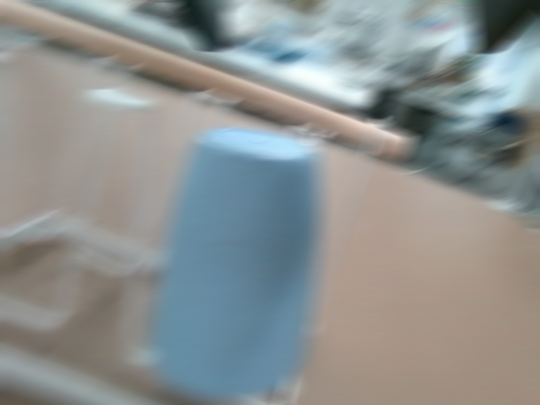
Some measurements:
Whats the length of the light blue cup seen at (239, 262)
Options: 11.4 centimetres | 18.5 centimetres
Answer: 11.4 centimetres
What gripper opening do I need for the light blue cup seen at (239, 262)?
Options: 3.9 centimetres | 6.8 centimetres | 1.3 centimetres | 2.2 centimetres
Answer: 6.8 centimetres
